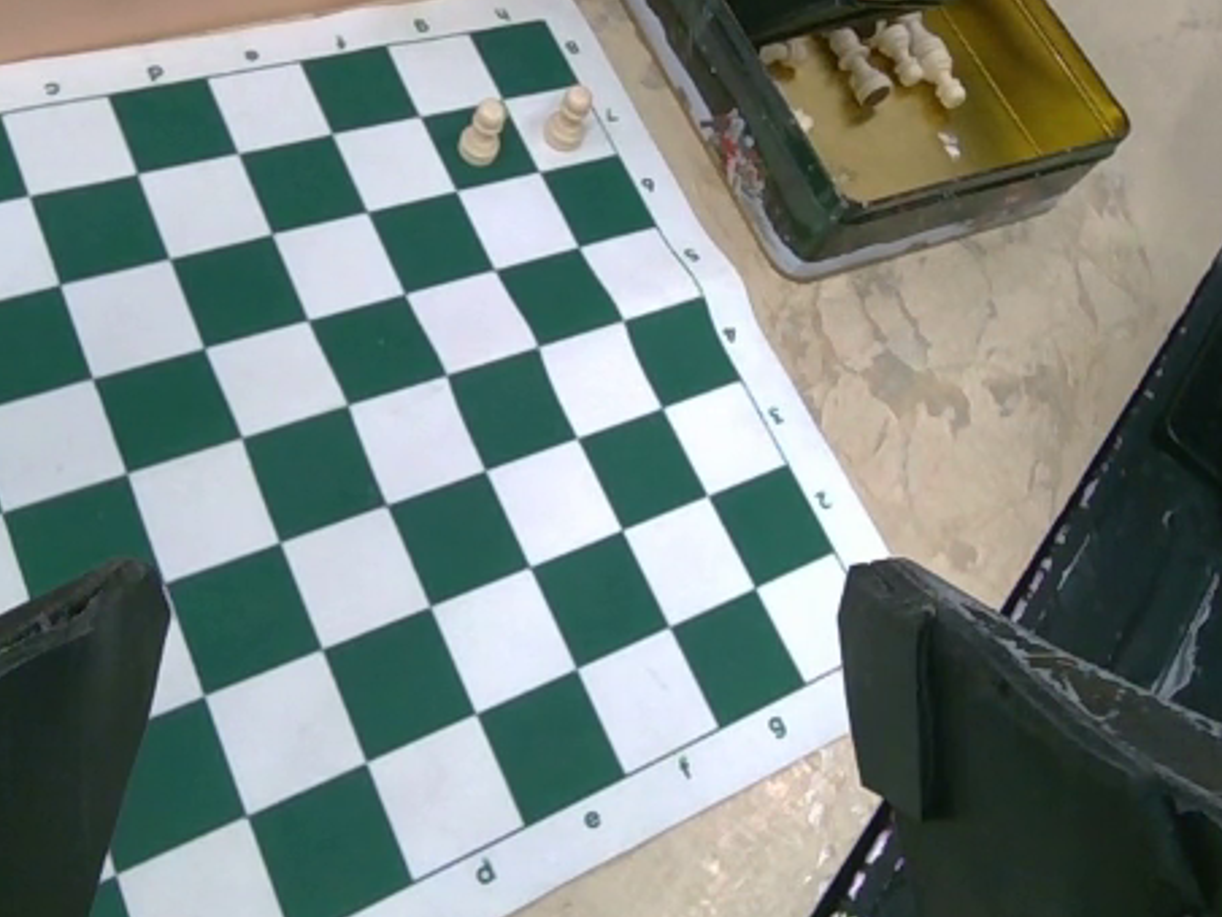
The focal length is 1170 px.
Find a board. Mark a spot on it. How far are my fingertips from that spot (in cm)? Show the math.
Where the fingertips would meet: at (515, 587), depth ≈ 14.8 cm
Board: at (306, 407), depth ≈ 39.2 cm
Ahead = object depth − fingertip depth = 39.2 − 14.8 = 24.4 cm
Right of the fingertips ≈ -8.3 cm
Down from the fingertips ≈ -1.9 cm
Distance = √(ahead² + right² + down²) = √(24.4² + (-8.3)² + (-1.9)²) = 25.8 cm
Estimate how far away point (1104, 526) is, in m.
0.468
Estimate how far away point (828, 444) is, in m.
0.448
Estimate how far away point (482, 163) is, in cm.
45.9
